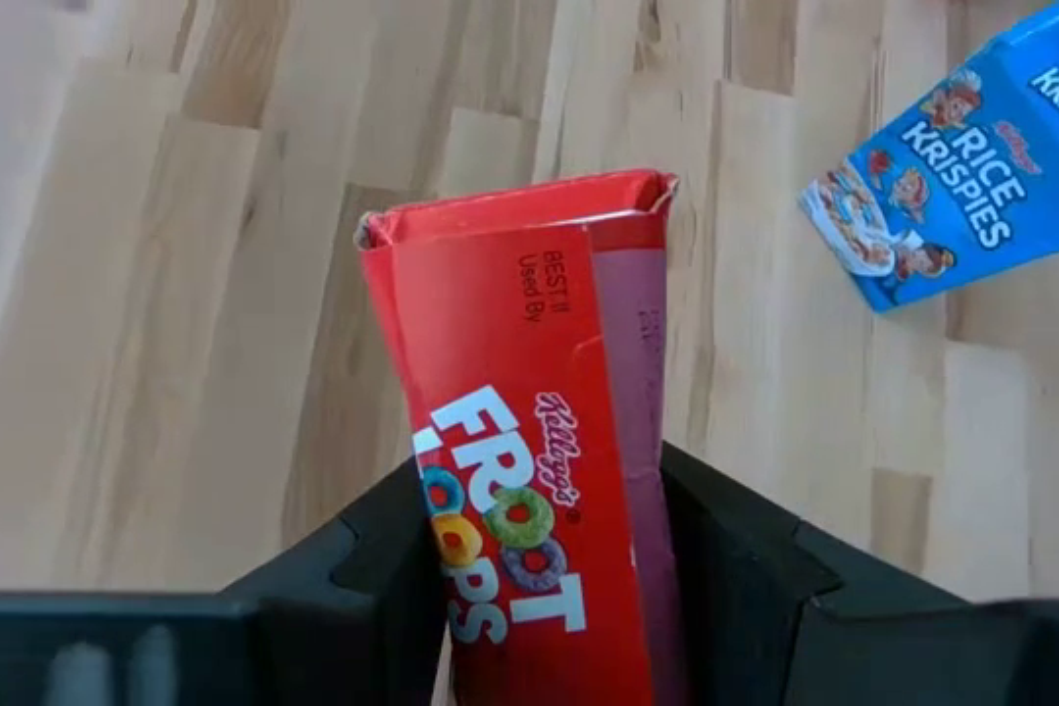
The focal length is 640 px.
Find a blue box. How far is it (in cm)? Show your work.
Location: (979, 187)
Edges: (933, 89), (1050, 254)
Size in the image = sqrt((1050 - 933)^2 + (254 - 89)^2) = 202 px
Real size ≈ 7.3 cm
Distance = focal length * real size / size in the image = 640 * 7.3 / 202 = 23.1 cm
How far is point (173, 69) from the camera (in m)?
0.302
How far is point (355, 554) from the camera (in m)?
0.065
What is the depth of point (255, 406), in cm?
28.0
